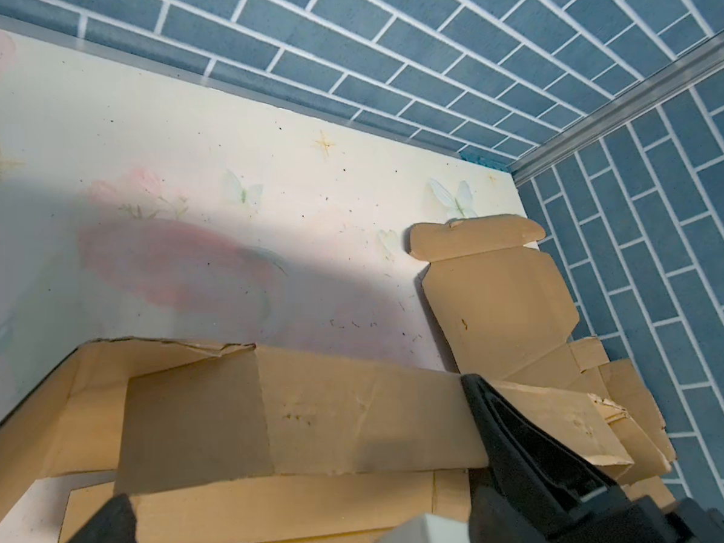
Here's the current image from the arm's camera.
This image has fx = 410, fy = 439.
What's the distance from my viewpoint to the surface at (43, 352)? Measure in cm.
roughly 23.9 cm
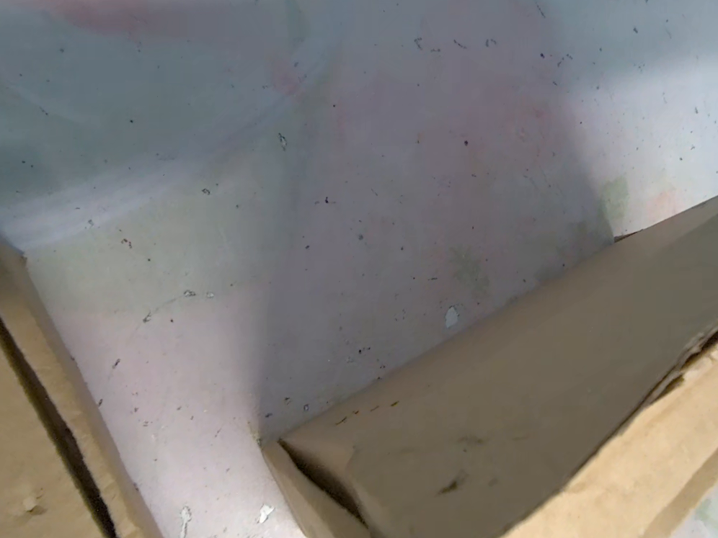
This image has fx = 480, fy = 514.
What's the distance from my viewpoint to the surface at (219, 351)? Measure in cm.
roughly 25.5 cm
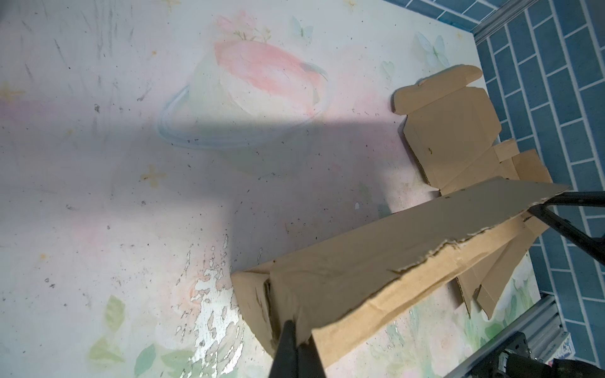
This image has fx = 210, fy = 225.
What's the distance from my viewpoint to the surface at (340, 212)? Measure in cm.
roughly 33.6 cm
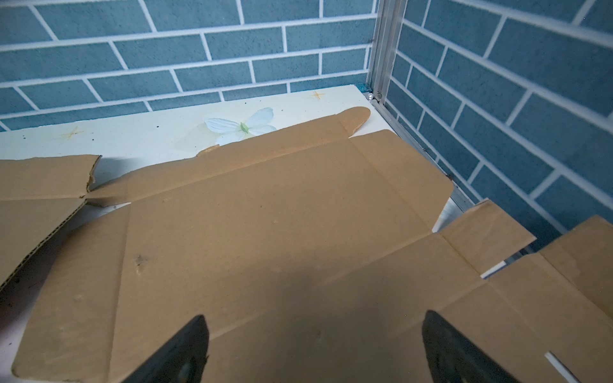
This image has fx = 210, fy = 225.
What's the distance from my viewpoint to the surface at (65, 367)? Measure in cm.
roughly 14.4 cm
